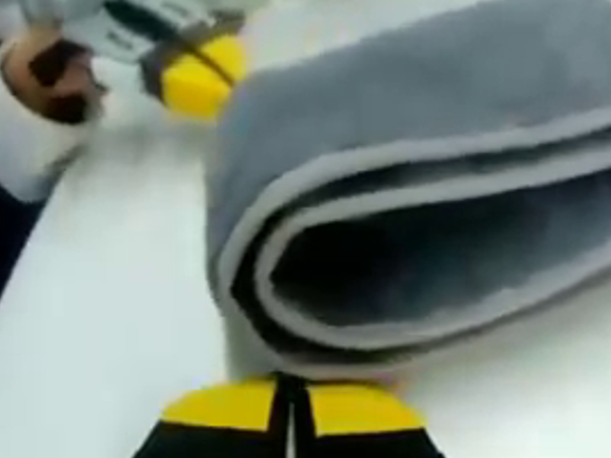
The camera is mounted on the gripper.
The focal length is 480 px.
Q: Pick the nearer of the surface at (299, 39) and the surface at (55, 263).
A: the surface at (55, 263)
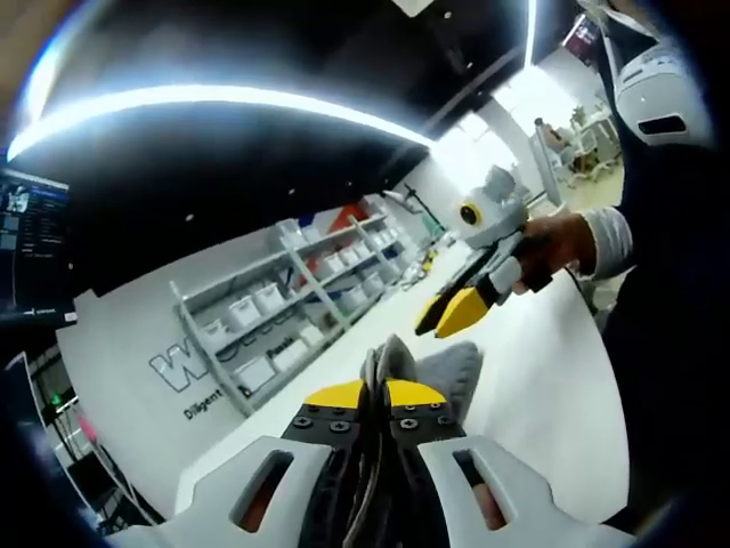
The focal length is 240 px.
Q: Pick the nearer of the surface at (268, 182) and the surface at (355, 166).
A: the surface at (268, 182)
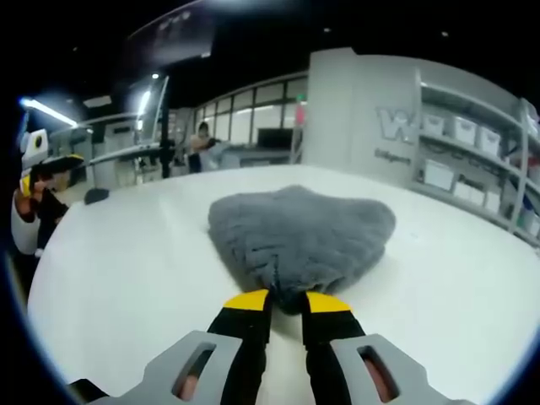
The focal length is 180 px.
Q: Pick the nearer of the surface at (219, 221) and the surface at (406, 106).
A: the surface at (219, 221)
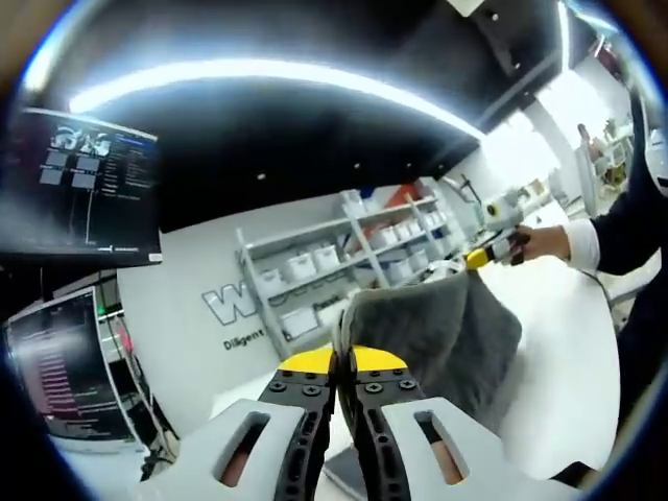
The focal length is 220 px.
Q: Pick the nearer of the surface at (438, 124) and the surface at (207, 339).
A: the surface at (207, 339)
